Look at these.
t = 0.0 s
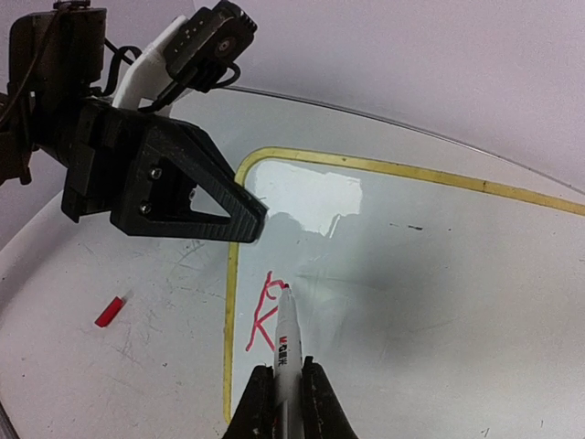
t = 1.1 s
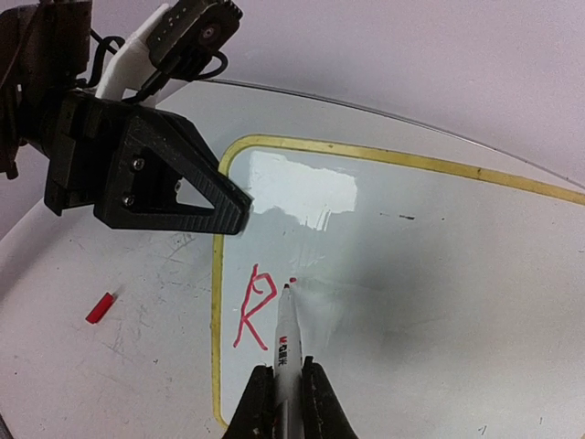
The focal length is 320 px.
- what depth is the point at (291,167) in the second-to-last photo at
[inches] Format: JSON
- {"result_in": 6.1}
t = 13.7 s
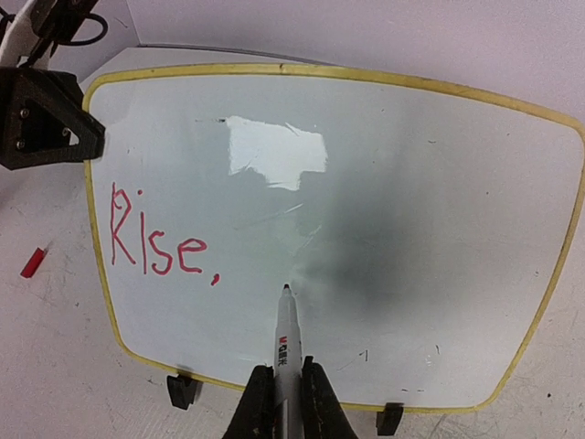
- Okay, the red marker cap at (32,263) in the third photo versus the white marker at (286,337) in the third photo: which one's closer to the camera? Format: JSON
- {"result": "white marker"}
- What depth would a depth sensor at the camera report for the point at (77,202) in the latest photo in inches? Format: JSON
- {"result_in": 13.9}
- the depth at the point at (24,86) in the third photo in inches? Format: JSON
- {"result_in": 5.3}
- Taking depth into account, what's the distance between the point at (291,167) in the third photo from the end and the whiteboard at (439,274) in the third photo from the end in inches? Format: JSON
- {"result_in": 3.6}
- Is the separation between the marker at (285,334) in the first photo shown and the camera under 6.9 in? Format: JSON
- {"result": true}
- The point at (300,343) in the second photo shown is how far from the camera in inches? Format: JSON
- {"result_in": 4.0}
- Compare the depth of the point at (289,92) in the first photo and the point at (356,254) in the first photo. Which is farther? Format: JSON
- {"result": "point at (289,92) in the first photo"}
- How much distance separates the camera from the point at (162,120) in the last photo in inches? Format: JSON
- {"result_in": 6.0}
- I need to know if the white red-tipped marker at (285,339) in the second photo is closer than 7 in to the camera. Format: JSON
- {"result": true}
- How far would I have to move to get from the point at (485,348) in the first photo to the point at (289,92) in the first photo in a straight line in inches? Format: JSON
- {"result_in": 25.4}
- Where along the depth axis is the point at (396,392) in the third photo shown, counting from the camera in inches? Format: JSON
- {"result_in": 7.2}
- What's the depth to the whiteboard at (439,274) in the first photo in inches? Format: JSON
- {"result_in": 5.6}
